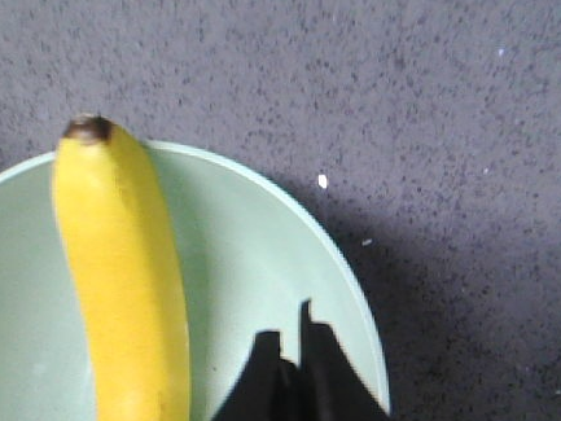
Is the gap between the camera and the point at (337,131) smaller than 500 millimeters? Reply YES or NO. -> YES.
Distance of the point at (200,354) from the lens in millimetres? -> 305 millimeters.
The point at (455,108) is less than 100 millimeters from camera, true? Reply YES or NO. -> NO.
